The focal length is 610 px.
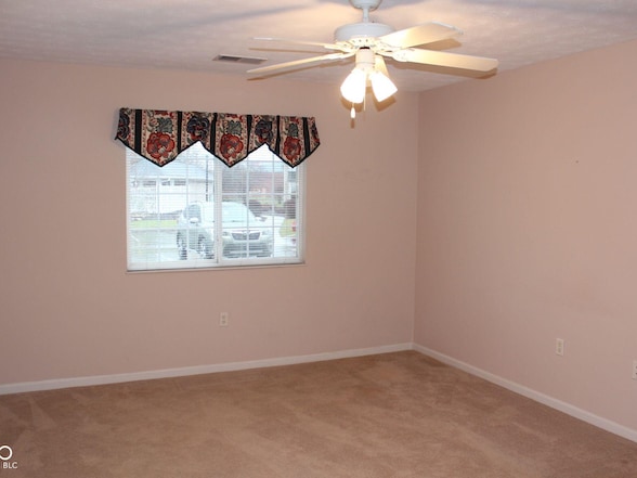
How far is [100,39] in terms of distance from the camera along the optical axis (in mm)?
3656

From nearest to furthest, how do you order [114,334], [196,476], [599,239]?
[196,476], [599,239], [114,334]

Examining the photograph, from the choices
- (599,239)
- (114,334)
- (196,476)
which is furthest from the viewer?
(114,334)

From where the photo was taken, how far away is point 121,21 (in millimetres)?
3245

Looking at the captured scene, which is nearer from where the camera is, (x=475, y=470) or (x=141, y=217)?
(x=475, y=470)

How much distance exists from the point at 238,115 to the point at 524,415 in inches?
120

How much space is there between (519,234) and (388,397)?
153 cm

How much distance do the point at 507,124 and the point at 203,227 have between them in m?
2.48

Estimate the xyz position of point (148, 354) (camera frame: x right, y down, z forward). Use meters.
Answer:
(-1.32, 0.91, 4.78)

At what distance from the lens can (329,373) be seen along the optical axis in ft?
16.4

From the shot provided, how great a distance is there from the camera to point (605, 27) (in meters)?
3.35

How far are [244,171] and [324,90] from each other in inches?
38.6

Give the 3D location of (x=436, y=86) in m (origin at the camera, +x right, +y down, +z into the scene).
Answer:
(0.99, -1.29, 5.21)

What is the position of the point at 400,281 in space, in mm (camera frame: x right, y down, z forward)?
(751, 388, 5654)

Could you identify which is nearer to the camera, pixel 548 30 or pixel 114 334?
pixel 548 30

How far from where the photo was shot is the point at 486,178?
482cm

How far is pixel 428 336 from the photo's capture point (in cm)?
556

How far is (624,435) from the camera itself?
12.4ft

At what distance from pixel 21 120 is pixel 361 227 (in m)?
2.82

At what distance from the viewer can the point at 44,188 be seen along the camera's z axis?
14.4 feet

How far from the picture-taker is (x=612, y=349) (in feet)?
12.7

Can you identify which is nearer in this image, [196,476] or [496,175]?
[196,476]

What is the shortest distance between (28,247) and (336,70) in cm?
257
